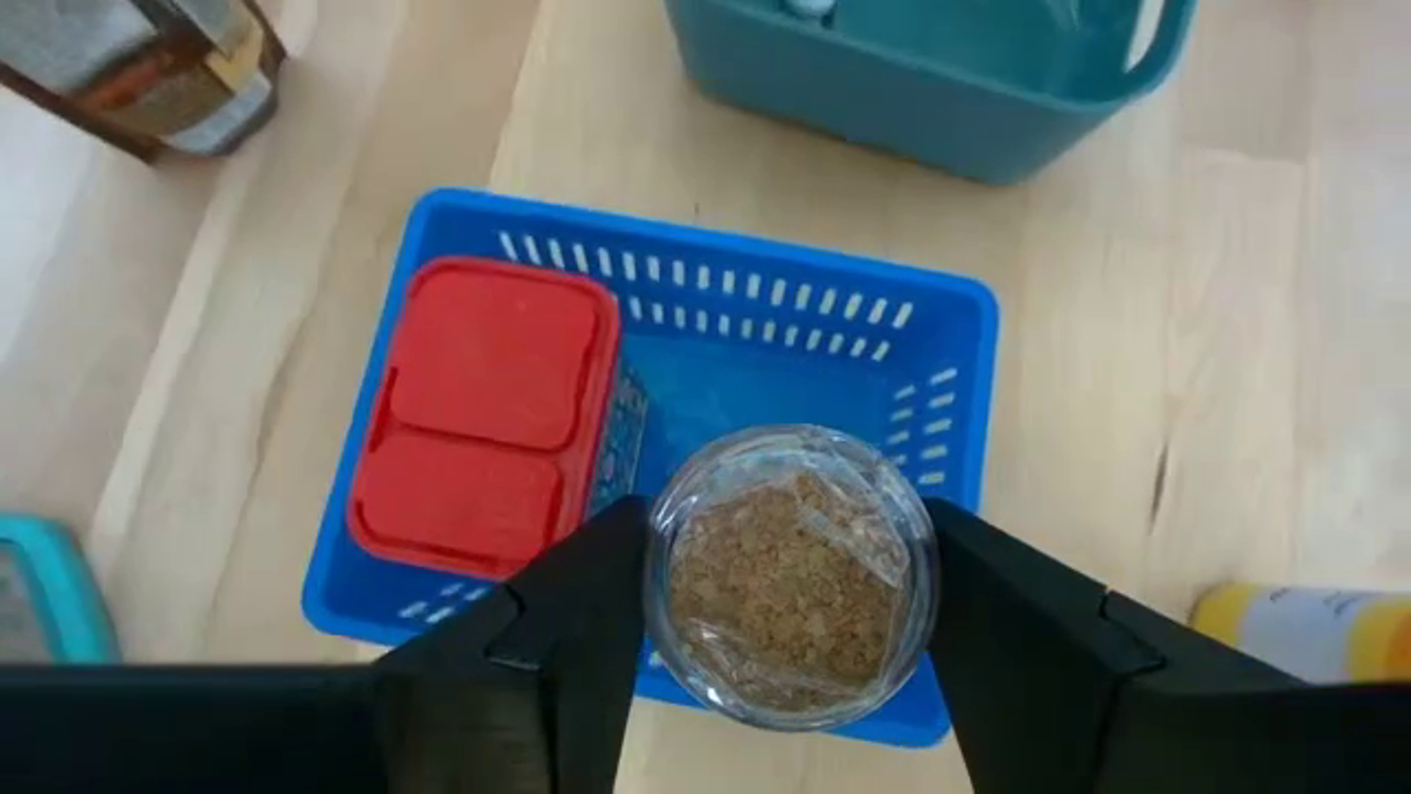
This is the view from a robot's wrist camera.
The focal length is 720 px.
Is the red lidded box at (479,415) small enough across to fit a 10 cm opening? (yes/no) yes
